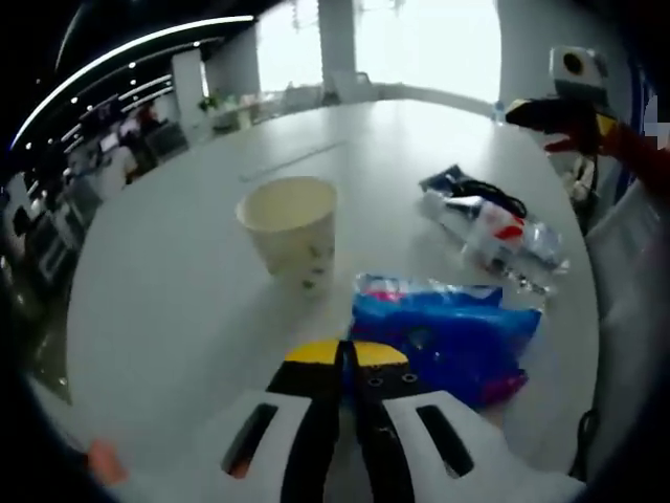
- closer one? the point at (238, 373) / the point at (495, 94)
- the point at (238, 373)
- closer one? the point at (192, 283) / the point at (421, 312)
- the point at (421, 312)
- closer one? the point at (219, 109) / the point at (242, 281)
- the point at (242, 281)
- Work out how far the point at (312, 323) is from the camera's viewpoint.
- 16.3 cm
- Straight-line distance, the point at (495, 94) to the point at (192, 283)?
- 251.1 cm
